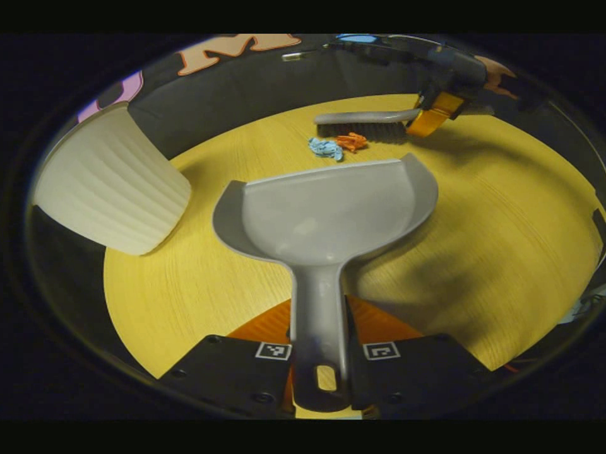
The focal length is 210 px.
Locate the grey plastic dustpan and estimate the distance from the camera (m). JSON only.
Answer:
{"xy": [326, 208], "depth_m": 0.204}

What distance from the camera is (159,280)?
0.712 feet

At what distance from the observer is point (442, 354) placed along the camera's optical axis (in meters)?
0.050

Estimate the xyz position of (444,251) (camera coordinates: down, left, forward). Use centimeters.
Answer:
(2.6, -13.4, 15.4)

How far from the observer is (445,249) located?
155mm

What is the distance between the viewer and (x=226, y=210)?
8.11 inches

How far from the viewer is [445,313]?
122mm

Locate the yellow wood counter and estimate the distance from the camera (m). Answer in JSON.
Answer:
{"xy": [490, 251], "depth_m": 0.135}

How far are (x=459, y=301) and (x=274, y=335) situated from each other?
155 mm

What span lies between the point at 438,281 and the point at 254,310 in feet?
0.560

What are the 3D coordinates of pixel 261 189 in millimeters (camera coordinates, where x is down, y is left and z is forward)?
(-52, 53, 240)

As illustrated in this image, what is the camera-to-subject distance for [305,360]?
0.263 feet

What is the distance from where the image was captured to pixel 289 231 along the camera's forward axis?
200mm

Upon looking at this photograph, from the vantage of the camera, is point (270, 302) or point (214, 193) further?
point (214, 193)

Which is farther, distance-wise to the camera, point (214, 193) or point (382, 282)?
point (214, 193)

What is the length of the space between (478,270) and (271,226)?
21.8 centimetres

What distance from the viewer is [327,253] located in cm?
17.7

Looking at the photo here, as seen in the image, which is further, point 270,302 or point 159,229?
point 159,229

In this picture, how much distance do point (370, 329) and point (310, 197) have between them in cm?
16.4
